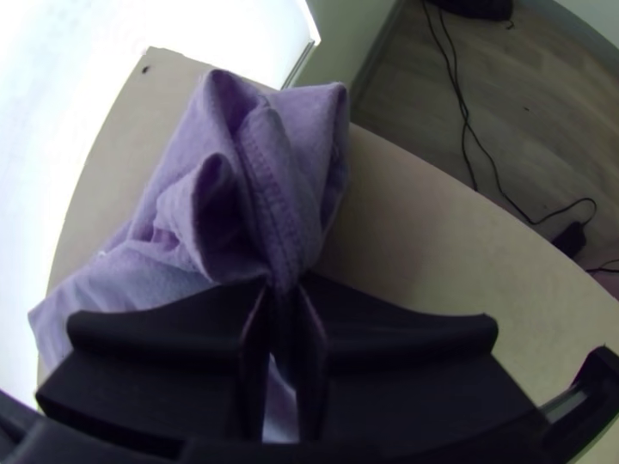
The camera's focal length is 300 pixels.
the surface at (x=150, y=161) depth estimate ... 0.182 meters
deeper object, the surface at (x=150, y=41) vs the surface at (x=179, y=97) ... The surface at (x=150, y=41)
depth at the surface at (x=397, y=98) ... 0.953 meters
